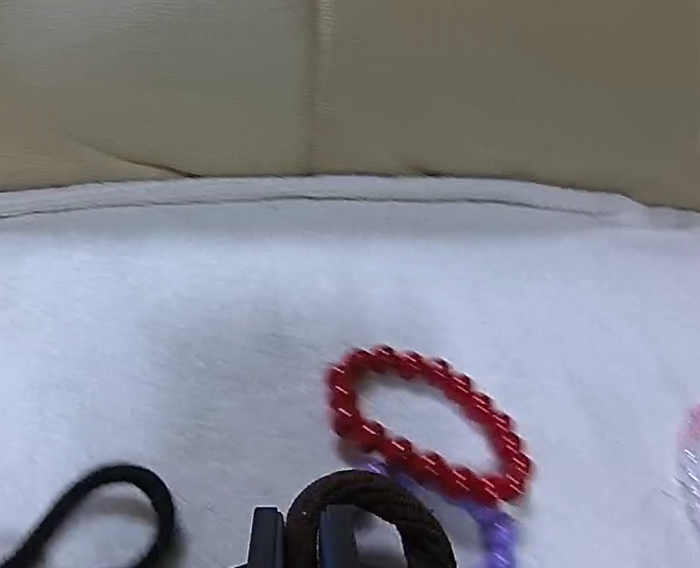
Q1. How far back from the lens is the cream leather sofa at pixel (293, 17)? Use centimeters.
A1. It's 21.8 centimeters away.

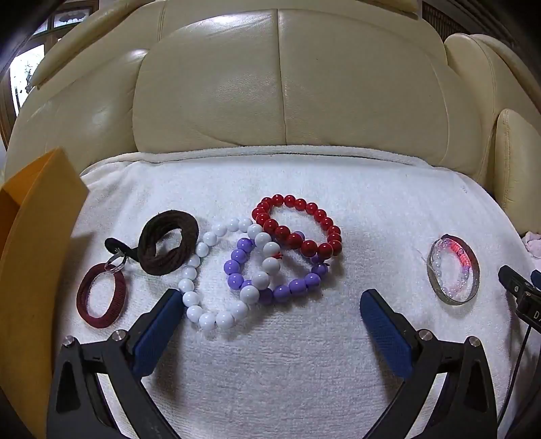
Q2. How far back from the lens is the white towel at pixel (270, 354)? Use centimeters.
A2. It's 8.8 centimeters away.

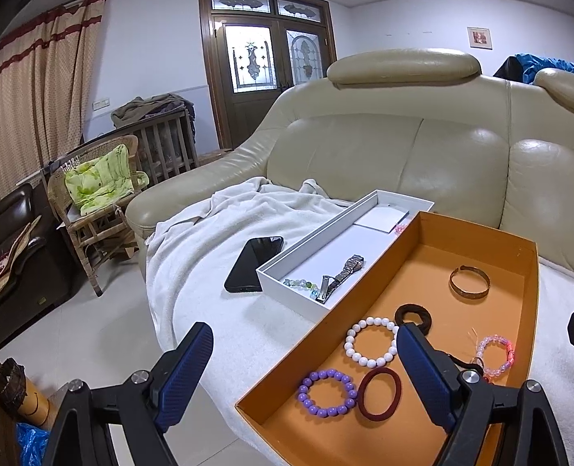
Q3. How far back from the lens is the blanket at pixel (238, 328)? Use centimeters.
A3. It's 30.7 centimeters away.

